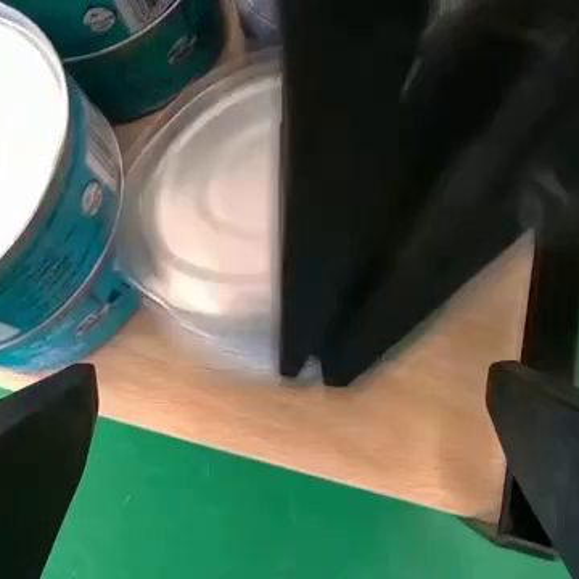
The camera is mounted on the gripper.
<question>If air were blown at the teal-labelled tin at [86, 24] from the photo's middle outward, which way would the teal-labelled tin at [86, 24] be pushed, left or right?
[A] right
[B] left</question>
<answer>B</answer>
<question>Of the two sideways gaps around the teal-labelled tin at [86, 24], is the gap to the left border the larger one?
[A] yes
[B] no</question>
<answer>B</answer>
